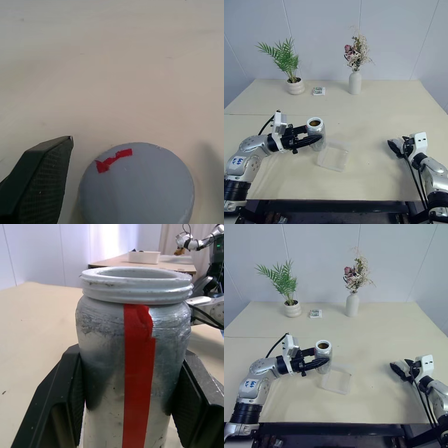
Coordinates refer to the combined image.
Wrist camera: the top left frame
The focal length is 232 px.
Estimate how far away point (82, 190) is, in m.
0.09
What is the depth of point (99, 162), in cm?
9.3
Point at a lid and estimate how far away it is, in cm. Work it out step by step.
Location: (136, 196)
Opposite edges: (78, 198), (194, 198)
Apparent span = 194 − 78 = 116 px
True span ≈ 4.3 cm
Distance = focal length × true span ÷ apparent span = 232 × 4.3 ÷ 116 = 8.6 cm
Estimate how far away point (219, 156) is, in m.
0.11
